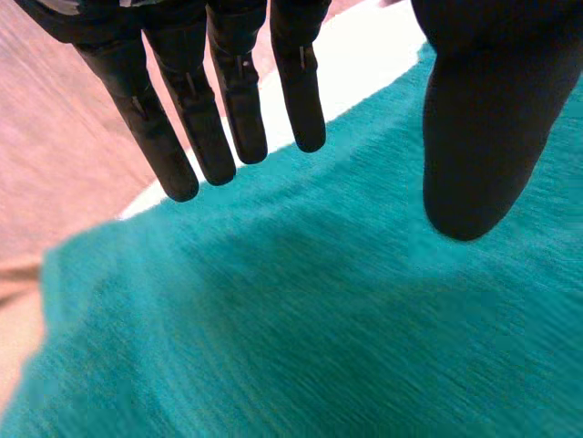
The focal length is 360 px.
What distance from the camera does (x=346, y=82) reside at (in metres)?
0.442

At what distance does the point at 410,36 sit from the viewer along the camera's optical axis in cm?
43.5

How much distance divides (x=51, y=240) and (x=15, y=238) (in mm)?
42

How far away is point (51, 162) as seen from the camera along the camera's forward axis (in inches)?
20.62

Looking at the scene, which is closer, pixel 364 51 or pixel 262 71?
pixel 364 51

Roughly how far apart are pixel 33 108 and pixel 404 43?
51.4cm

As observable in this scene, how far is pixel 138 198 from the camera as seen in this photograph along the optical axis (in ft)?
1.992

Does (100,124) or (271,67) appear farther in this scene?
(271,67)

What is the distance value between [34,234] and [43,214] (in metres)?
0.030

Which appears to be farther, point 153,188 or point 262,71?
point 262,71

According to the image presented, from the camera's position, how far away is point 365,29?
58.9cm

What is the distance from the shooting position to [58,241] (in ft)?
1.749

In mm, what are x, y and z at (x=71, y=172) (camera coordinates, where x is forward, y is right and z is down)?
(541, -337, -76)

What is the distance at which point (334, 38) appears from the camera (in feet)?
2.231

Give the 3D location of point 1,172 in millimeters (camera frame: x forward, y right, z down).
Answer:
(485, -398, -68)

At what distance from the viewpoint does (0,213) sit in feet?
1.596

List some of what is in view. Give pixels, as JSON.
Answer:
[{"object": "towel", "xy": [310, 329]}]

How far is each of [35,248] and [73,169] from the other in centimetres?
12.8
